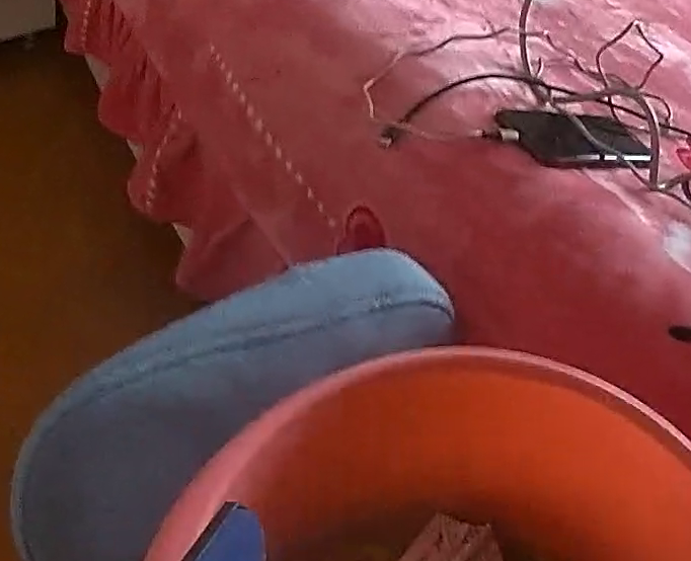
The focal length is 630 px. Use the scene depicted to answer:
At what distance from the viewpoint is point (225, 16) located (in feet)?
1.904

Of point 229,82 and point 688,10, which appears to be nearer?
point 229,82

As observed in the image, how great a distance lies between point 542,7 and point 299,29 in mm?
333

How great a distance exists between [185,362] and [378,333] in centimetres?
9.4

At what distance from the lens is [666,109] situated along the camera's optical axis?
0.539 meters

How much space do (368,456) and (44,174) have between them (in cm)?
98.8

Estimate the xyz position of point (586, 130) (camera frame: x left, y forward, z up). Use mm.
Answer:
(-176, 434, 117)

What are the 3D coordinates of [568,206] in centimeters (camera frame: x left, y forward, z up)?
(-13.7, 36.6, 4.8)

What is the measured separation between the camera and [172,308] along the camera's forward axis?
831mm

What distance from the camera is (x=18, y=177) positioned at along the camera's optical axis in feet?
3.251

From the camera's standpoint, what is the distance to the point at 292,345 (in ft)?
0.876

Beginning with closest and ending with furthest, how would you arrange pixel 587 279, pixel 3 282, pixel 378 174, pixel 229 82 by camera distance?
pixel 587 279
pixel 378 174
pixel 229 82
pixel 3 282

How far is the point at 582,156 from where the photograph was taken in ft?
1.353

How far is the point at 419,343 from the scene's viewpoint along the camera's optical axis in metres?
0.312

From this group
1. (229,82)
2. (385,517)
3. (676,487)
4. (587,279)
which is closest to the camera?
(676,487)

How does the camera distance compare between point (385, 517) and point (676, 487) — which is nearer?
point (676, 487)

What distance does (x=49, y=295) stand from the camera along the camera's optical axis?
2.721ft

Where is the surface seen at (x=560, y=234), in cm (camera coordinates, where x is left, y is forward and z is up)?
(-12.7, 35.3, 2.9)

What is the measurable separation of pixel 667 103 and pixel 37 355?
812 millimetres

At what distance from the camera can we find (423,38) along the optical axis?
49.8 cm

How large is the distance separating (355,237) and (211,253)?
0.237 metres

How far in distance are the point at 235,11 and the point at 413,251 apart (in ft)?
1.140

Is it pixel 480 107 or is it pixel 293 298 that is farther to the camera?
pixel 480 107
